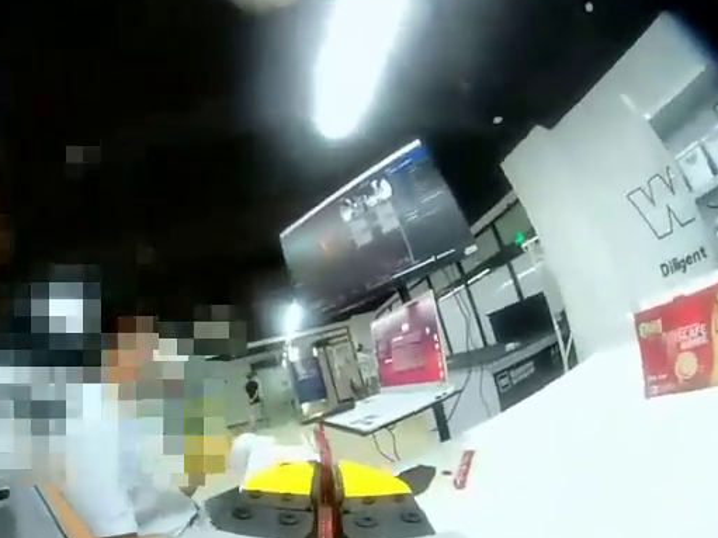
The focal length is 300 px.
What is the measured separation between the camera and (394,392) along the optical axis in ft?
2.73

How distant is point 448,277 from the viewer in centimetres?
484.3

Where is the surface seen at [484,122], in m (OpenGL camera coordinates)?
(1.144, 1.362, -2.306)

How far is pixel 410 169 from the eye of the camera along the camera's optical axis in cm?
77.6

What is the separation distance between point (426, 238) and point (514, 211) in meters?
3.40

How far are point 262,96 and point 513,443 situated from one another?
2.17m

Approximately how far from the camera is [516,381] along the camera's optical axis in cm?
206.2

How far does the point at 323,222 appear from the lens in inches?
37.09

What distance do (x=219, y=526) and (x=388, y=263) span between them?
30.30 inches

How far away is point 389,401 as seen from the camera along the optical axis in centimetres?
72.9

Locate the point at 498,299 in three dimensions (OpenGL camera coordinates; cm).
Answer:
(200.2, -37.0, -393.5)

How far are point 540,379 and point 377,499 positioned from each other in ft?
8.97

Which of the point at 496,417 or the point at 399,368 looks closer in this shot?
the point at 496,417

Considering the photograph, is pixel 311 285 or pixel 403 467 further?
pixel 311 285

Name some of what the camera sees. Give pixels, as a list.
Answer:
- red Nescafe box [684,339]
- thin red pouch [325,514]

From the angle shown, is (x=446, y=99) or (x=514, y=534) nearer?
(x=514, y=534)

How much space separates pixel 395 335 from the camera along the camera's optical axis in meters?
0.87

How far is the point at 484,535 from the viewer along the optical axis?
21.5 centimetres
